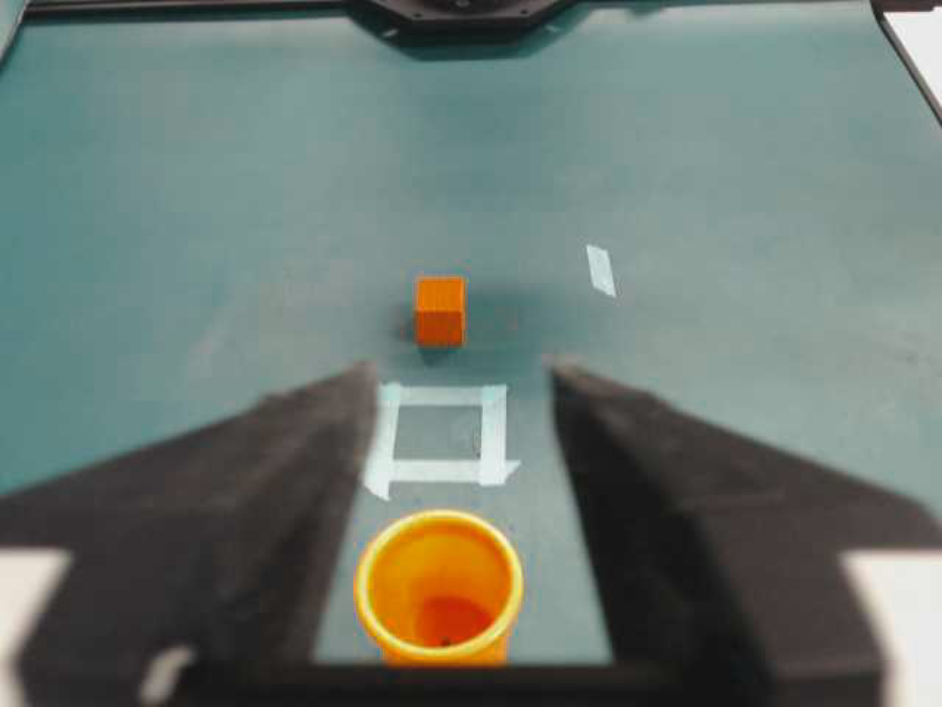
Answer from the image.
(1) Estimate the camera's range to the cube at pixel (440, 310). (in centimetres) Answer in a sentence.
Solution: The camera is separated from the cube at pixel (440, 310) by 47.4 centimetres.
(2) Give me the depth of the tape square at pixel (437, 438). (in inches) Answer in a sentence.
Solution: From the viewpoint of this photo, the tape square at pixel (437, 438) is 17.7 inches away.
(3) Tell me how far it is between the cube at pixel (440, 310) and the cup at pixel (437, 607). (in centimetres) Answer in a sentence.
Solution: distance from the cube at pixel (440, 310) to the cup at pixel (437, 607) is roughly 15.7 centimetres
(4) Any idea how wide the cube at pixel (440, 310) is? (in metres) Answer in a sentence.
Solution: The cube at pixel (440, 310) is approximately 0.025 metres in width.
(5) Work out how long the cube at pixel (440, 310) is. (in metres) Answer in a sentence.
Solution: The actual length of the cube at pixel (440, 310) is close to 0.037 metres.
